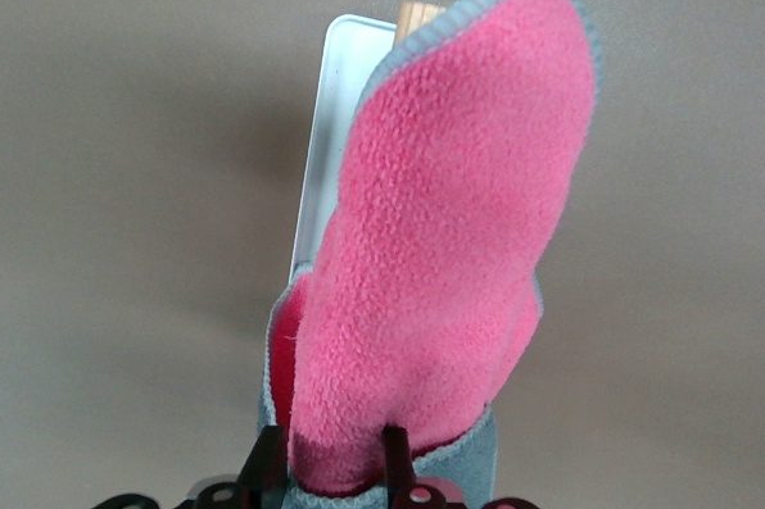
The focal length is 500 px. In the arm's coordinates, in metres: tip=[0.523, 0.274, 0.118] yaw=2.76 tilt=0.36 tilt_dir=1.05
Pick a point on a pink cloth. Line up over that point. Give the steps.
Pink cloth: pixel (408, 325)
Going straight down, the gripper lands at: (332, 454)
Error right in the picture ≈ 0.023 m
Error up in the picture ≈ 0.055 m
Picture right, in the arm's axes = (cos(yaw), sin(yaw)) = (cos(2.76), sin(2.76)) = (-0.928, 0.372)
Picture up, in the arm's axes = (-sin(yaw), cos(yaw)) = (-0.372, -0.928)
Move = error right × picture right + error up × picture up = 0.023 × (-0.928, 0.372) + 0.055 × (-0.372, -0.928) = (-0.042, -0.042) m
Goal = tip + move = (0.523, 0.274) + (-0.042, -0.042) = (0.481, 0.232) m
Distance to move = √((-0.042)² + (-0.042)²) = 0.059 m
Lined up already (within 0.02 m)? 0.059 ≥ 0.02, so no
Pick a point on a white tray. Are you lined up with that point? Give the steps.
White tray: pixel (357, 42)
Going straight down, the gripper lands at: (332, 454)
Error right in the picture ≈ 0.003 m
Error up in the picture ≈ 0.122 m
Picture right, in the arm's axes = (cos(yaw), sin(yaw)) = (cos(2.76), sin(2.76)) = (-0.928, 0.372)
Picture up, in the arm's axes = (-sin(yaw), cos(yaw)) = (-0.372, -0.928)
Move = error right × picture right + error up × picture up = 0.003 × (-0.928, 0.372) + 0.122 × (-0.372, -0.928) = (-0.048, -0.112) m
Goal = tip + move = (0.523, 0.274) + (-0.048, -0.112) = (0.475, 0.162) m
Distance to move = √((-0.048)² + (-0.112)²) = 0.122 m
Lined up (within 0.02 m)? 0.122 ≥ 0.02, so no
